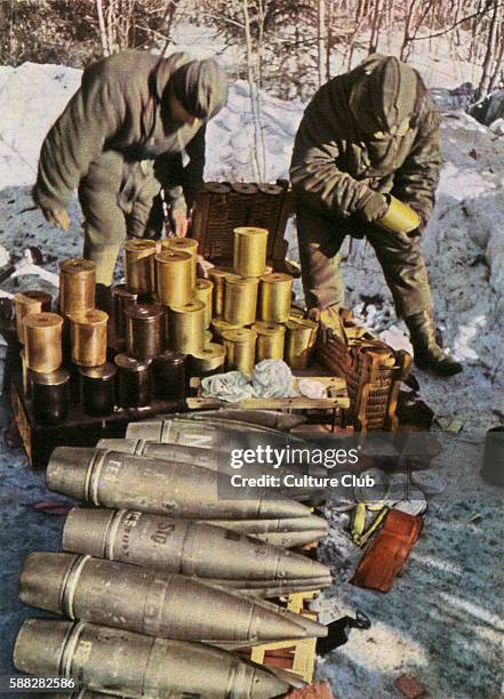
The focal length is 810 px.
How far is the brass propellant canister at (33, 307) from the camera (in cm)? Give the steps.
Edges: (22, 292), (22, 344)
Real span ≈ 28.1 cm
Span in pixels = 344 − 292 = 52 px
Distance = focal length × real span ÷ span in pixels = 810 × 28.1 ÷ 52 = 437.7 cm
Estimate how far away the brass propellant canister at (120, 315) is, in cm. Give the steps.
Edges: (124, 283), (124, 339)
Real span ≈ 31.0 cm
Span in pixels = 339 − 283 = 56 px
Distance = focal length × real span ÷ span in pixels = 810 × 31.0 ÷ 56 = 448.4 cm
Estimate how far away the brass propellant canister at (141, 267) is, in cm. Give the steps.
Edges: (141, 239), (138, 295)
Real span ≈ 30.3 cm
Span in pixels = √((141 − 138)² + (295 − 239)²) = 56 px
Distance = focal length × real span ÷ span in pixels = 810 × 30.3 ÷ 56 = 438.3 cm
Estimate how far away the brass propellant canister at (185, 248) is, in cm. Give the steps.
Edges: (162, 240), (196, 278)
Real span ≈ 27.9 cm
Span in pixels = √((196 − 162)² + (278 − 240)²) = 51 px
Distance = focal length × real span ÷ span in pixels = 810 × 27.9 ÷ 51 = 443.1 cm
